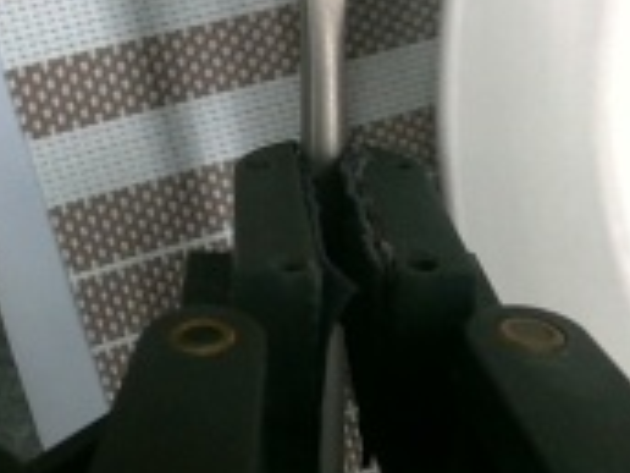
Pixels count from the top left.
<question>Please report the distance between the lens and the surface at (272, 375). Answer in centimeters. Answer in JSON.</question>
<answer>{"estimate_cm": 7.7}</answer>
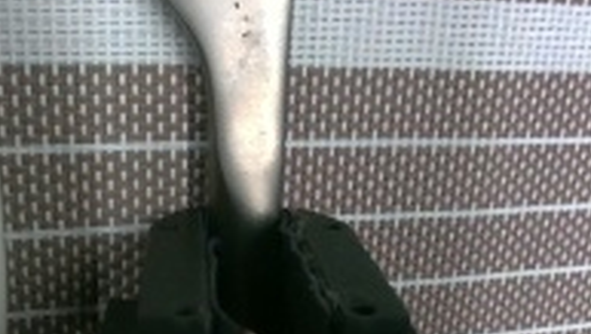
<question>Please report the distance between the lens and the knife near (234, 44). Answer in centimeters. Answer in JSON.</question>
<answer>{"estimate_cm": 9.1}</answer>
